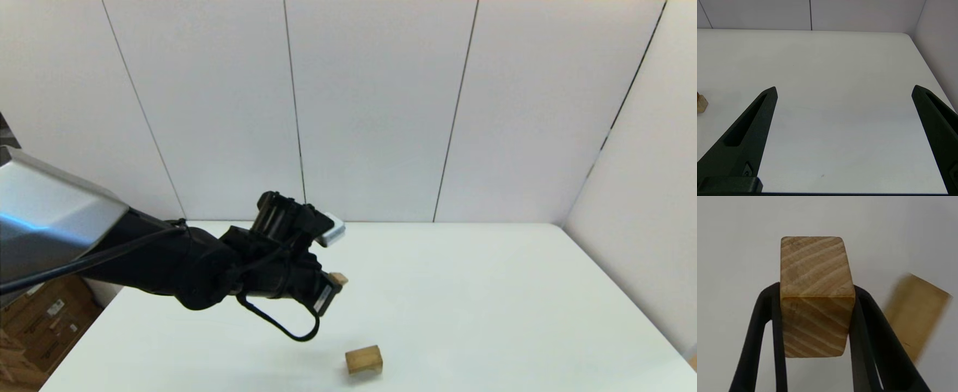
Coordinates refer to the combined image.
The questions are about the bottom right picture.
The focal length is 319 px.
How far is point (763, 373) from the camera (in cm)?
26.6
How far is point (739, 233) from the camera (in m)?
0.275
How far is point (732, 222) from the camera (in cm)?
27.6
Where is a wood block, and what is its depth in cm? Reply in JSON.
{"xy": [817, 293], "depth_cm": 10.5}
